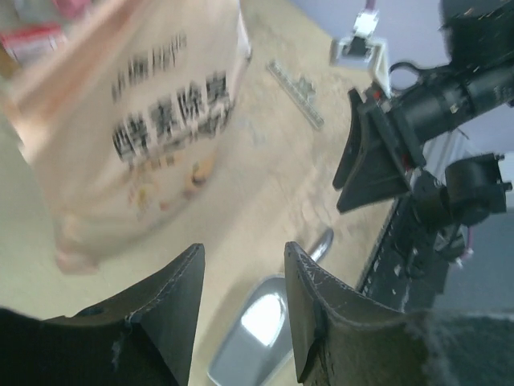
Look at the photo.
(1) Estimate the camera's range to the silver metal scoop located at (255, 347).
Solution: 35.8 centimeters, roughly.
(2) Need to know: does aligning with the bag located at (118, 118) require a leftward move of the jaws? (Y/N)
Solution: Y
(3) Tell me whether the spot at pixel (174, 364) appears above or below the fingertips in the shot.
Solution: In the shot, the spot at pixel (174, 364) is below the fingertips.
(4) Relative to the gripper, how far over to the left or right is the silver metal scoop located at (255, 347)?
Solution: Approximately 0.2 centimeters right.
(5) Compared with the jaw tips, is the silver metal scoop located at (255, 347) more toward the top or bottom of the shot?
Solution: The silver metal scoop located at (255, 347) is nearer the bottom of the shot than the jaw tips.
